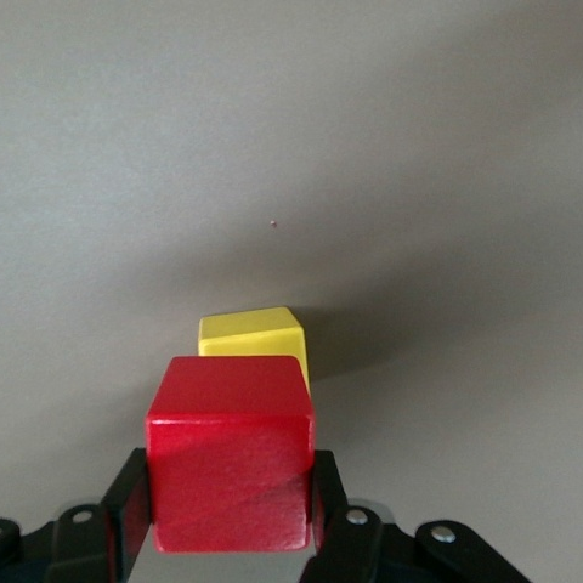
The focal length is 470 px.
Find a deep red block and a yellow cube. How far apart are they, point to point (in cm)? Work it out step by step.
Deep red block: pixel (228, 451), depth ≈ 14.4 cm
Yellow cube: pixel (253, 343), depth ≈ 21.9 cm
Difference in the image plane ≈ 2.7 cm
Depth difference = 21.9 - 14.4 = 7.5 cm
Straight-line distance = √(difference in the image plane² + depth difference²) = √(2.7² + 7.5²) = 8.0 cm
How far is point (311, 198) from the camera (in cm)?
25.4
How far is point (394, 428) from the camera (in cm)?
29.0
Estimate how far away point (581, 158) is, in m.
0.267
